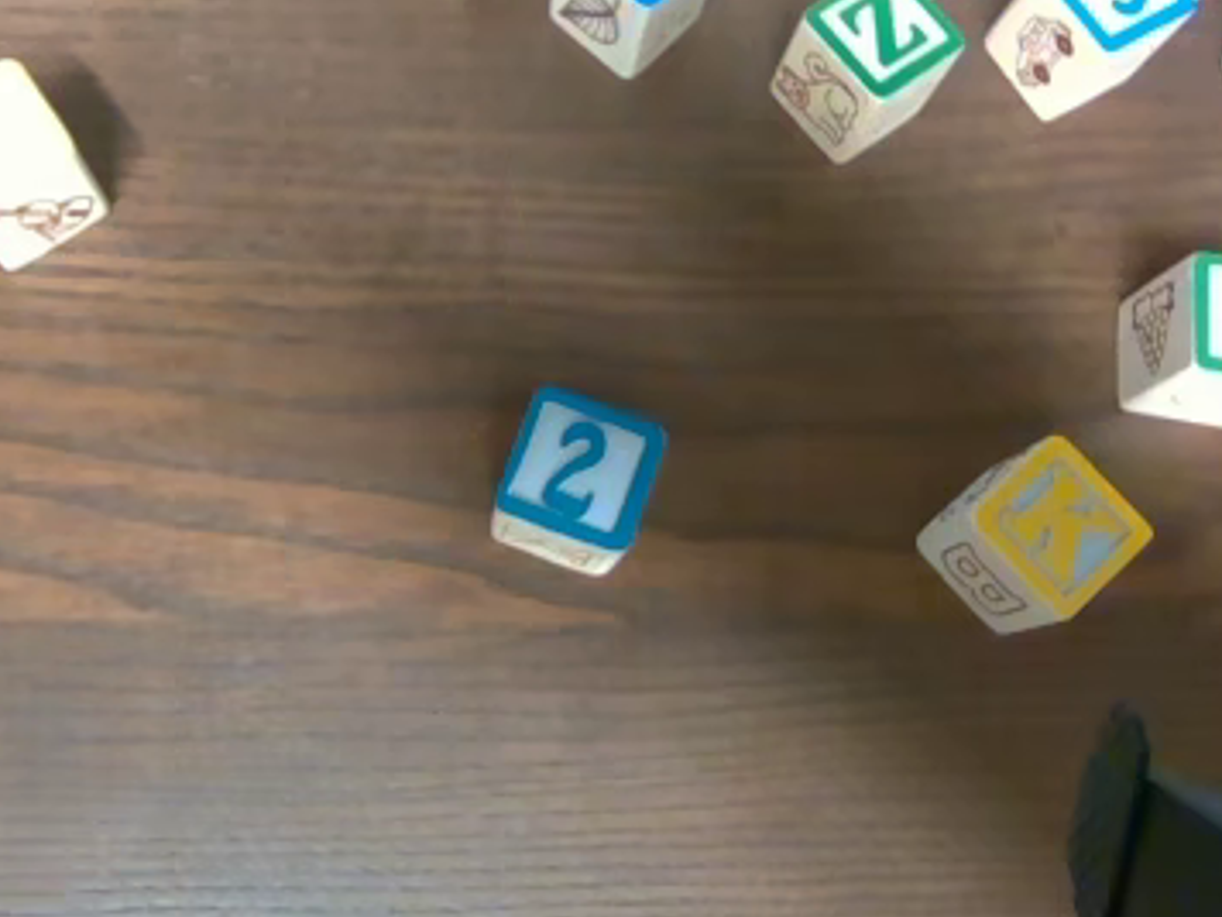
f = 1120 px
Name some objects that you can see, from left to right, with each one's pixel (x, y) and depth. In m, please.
- wooden alphabet block: [574, 489]; 0.234 m
- wooden alphabet block: [1041, 530]; 0.237 m

